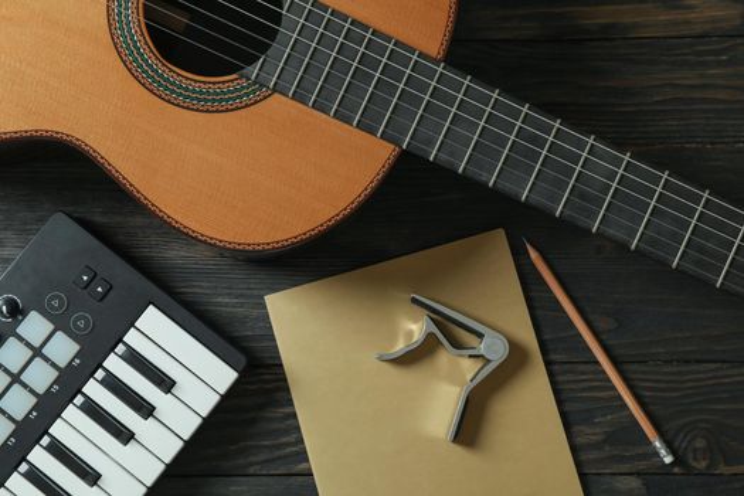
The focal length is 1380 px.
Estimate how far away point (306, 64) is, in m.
0.894
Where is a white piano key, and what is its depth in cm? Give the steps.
Location: (186, 349)
Opposite edges: (142, 315), (230, 384)
Apparent size = sqrt((230 - 142)**2 + (384 - 315)**2) = 112 px
Real size ~ 7.7 cm
Distance = focal length * real size / apparent size = 1380 * 7.7 / 112 = 94.9 cm
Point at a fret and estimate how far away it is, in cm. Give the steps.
Location: (311, 53)
Opposite edges: (289, 97), (329, 9)
Apparent size = sqrt((329 - 289)**2 + (97 - 9)**2) = 97 px
Real size ~ 6.3 cm
Distance = focal length * real size / apparent size = 1380 * 6.3 / 97 = 89.6 cm
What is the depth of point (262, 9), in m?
0.932
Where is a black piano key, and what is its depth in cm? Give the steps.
Location: (71, 461)
Opposite edges: (44, 440), (97, 482)
Apparent size = sqrt((97 - 44)**2 + (482 - 440)**2) = 68 px
Real size ~ 4.6 cm
Distance = focal length * real size / apparent size = 1380 * 4.6 / 68 = 93.4 cm
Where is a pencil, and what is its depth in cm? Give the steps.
Location: (598, 353)
Opposite edges: (525, 240), (672, 461)
Apparent size = sqrt((672 - 525)**2 + (461 - 240)**2) = 265 px
Real size ~ 18.9 cm
Distance = focal length * real size / apparent size = 1380 * 18.9 / 265 = 98.4 cm
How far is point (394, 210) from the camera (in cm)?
99.2
